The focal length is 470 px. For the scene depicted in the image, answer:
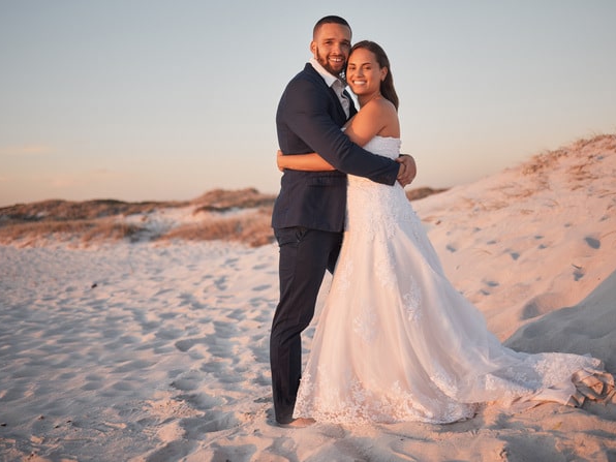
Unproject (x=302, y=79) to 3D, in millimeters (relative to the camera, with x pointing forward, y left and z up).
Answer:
(2629, 32, 848)

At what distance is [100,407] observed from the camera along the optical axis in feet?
10.5

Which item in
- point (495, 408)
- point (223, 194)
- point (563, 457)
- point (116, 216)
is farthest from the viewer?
point (223, 194)

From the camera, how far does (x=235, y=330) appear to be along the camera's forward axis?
17.1ft

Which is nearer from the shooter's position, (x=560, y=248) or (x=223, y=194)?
(x=560, y=248)

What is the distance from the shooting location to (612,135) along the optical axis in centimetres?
810

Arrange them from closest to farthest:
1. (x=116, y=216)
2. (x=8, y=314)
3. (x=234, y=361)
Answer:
(x=234, y=361), (x=8, y=314), (x=116, y=216)

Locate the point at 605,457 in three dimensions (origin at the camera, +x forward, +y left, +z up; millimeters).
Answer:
(2038, -1277, -972)

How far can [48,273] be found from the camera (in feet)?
31.5

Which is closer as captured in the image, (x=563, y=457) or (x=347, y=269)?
(x=563, y=457)

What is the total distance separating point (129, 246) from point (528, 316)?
447 inches

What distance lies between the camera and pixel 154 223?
52.3ft

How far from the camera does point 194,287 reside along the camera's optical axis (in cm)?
750

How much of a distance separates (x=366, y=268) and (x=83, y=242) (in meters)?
12.5

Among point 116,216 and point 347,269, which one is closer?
point 347,269

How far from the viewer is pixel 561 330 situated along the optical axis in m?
3.30

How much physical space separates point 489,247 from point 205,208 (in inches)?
517

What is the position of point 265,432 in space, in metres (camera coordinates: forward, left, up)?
(2.65, 0.24, -1.13)

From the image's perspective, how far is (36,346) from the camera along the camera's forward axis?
4751mm

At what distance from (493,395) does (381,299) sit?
0.78m

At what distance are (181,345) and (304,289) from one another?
2.44 m

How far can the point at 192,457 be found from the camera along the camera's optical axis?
7.89 ft

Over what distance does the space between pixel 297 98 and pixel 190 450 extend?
2.01 m
